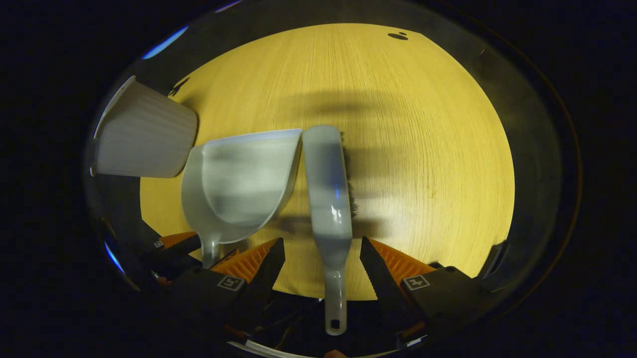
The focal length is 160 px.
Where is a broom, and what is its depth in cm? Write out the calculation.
Position in the image: (326, 188)
Endpoints: (312, 232), (352, 227)
Span in the image = √((352 - 312)² + (232 - 227)²) = 40 px
Actual span ≈ 3.9 cm
Depth = focal length × actual span / span in the image = 160 × 3.9 / 40 = 15.6 cm
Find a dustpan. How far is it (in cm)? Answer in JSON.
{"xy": [239, 184], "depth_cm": 21.3}
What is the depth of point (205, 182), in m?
0.222
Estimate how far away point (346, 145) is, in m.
0.192
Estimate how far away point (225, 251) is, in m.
0.213
